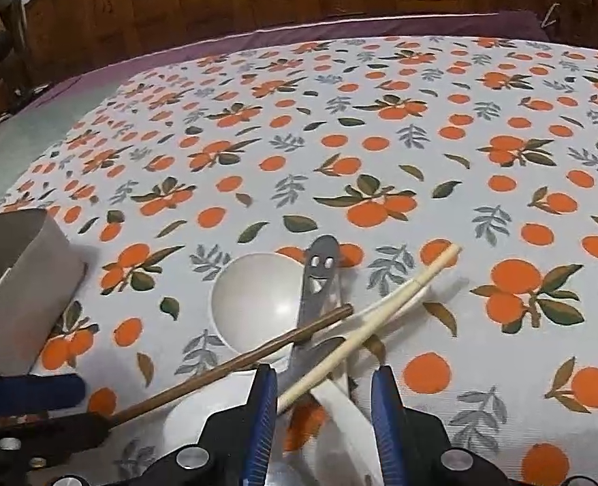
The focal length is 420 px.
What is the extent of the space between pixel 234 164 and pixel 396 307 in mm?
209

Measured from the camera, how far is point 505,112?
1.064 feet

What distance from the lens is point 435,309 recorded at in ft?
0.65

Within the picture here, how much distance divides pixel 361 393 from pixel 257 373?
0.08 metres

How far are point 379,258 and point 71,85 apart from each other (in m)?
1.66

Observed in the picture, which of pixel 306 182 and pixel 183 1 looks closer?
pixel 306 182

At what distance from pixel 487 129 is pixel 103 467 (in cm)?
35.1

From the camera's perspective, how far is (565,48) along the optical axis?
430mm

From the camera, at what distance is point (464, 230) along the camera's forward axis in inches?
9.11

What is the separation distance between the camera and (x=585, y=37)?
1.752ft

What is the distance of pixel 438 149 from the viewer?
0.977 feet

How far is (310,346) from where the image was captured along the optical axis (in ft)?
0.58

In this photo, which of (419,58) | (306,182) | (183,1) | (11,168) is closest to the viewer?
(306,182)

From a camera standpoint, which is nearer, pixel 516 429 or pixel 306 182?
pixel 516 429

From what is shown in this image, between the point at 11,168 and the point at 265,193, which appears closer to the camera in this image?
the point at 265,193

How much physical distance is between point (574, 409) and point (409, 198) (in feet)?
0.54

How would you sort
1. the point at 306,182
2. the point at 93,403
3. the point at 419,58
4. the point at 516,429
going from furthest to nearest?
the point at 419,58 → the point at 306,182 → the point at 93,403 → the point at 516,429

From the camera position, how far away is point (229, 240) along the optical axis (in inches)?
10.76

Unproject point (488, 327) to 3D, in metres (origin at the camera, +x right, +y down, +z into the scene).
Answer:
(0.090, 0.039, 0.183)

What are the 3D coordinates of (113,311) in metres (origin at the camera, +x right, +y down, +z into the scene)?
(-0.121, 0.042, 0.251)

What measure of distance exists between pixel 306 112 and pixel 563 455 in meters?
0.35

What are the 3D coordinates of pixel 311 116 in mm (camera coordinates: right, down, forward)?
(11, -119, 382)

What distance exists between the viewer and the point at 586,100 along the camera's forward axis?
32.1 cm
